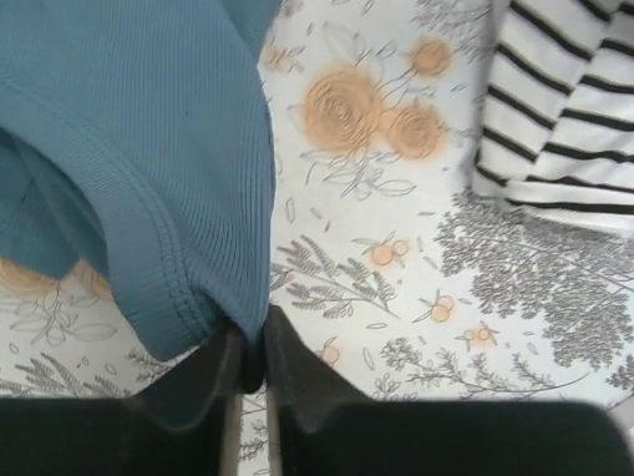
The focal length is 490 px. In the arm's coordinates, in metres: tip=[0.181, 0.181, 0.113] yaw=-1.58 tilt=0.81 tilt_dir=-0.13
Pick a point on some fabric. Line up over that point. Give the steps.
Fabric: pixel (66, 106)
Going straight down, the gripper lands at: (255, 317)
Gap right in the picture ≈ -0.064 m
Gap up in the picture ≈ 0.070 m
Picture right, in the arm's axes = (cos(yaw), sin(yaw)) = (cos(-1.58), sin(-1.58)) = (-0.009, -1.000)
Picture up, in the arm's axes = (-sin(yaw), cos(yaw)) = (1.000, -0.009)
Move = gap right × picture right + gap up × picture up = -0.064 × (-0.009, -1.000) + 0.070 × (1.000, -0.009) = (0.071, 0.063) m
New position = tip + move = (0.181, 0.181) + (0.071, 0.063) = (0.252, 0.244) m
Length of the move = √(0.071² + 0.063²) = 0.095 m
Lined up already (within 0.02 m)? 0.095 ≥ 0.02, so no
